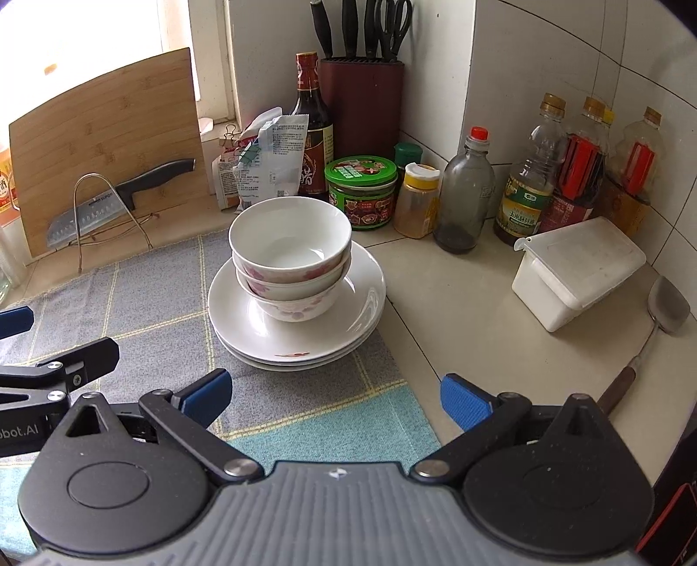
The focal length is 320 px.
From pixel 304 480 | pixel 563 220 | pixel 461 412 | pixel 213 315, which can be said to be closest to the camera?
pixel 304 480

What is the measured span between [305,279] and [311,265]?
1.4cm

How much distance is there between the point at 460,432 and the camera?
258mm

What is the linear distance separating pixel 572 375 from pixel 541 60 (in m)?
0.416

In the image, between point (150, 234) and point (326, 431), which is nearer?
point (326, 431)

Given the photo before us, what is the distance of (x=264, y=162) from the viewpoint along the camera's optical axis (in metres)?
0.441

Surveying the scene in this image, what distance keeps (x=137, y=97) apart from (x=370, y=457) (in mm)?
550

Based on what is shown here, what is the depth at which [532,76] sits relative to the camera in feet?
0.998

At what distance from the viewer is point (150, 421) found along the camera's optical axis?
7.4 centimetres

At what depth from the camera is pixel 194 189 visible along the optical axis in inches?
17.12

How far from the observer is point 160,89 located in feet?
1.167

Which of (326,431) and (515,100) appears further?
(515,100)

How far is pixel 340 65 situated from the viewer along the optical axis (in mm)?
377

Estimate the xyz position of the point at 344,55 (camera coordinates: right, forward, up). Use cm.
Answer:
(1.4, 42.5, 39.9)

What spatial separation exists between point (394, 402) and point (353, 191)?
0.892ft

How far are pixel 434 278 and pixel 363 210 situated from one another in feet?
0.441

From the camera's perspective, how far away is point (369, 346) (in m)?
0.322

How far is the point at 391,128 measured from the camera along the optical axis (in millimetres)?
462

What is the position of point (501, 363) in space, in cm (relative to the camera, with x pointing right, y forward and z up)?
(17.4, 30.6, -6.9)

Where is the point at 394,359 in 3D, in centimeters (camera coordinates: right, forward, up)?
(5.7, 31.4, -6.1)

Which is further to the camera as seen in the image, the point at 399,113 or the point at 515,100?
the point at 399,113

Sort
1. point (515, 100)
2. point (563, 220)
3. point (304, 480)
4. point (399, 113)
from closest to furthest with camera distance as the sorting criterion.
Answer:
point (304, 480), point (515, 100), point (563, 220), point (399, 113)

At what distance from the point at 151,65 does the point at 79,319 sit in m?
0.388
